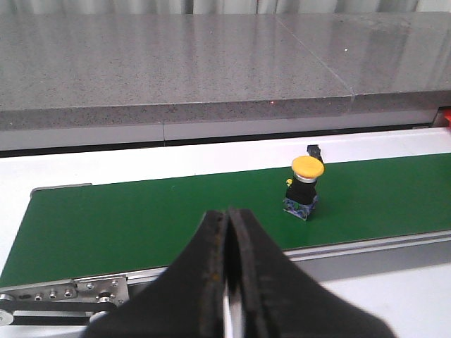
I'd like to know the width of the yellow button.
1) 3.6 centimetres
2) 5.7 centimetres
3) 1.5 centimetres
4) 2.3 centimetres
1
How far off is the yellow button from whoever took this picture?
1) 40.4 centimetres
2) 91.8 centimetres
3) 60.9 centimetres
1
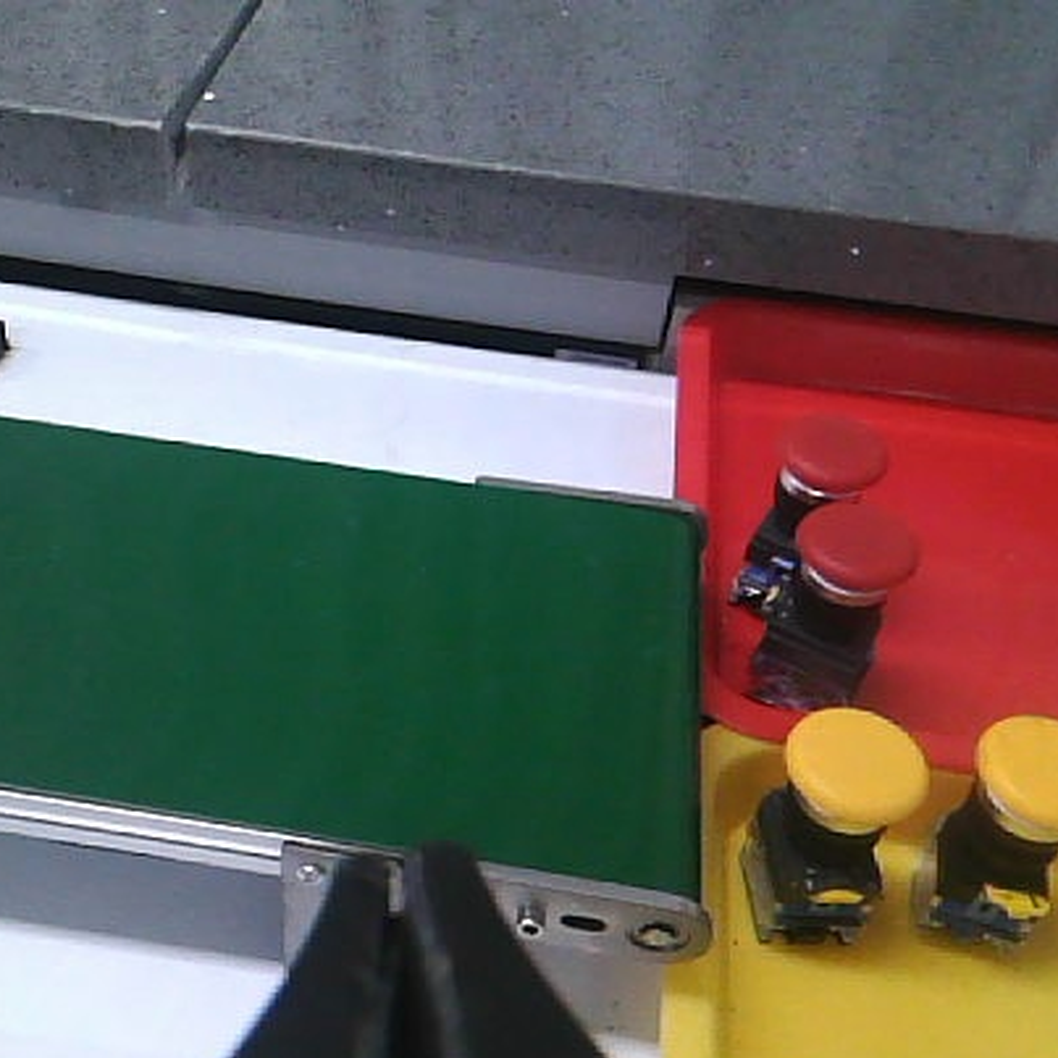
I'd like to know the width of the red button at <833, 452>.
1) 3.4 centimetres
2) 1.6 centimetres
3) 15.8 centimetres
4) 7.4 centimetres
1
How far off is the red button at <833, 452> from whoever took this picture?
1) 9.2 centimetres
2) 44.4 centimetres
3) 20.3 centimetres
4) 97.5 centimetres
2
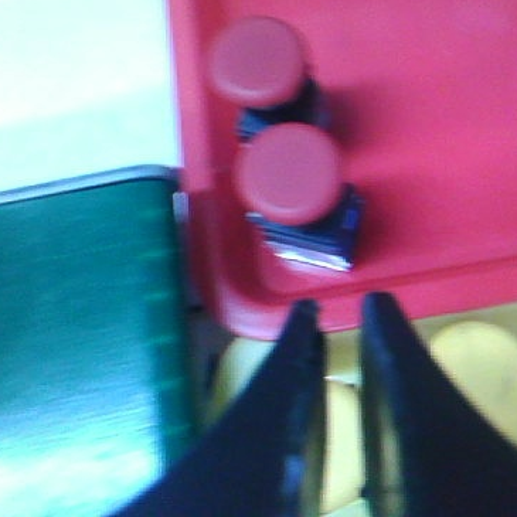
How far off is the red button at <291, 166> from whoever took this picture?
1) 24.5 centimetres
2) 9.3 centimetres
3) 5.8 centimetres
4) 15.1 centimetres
1
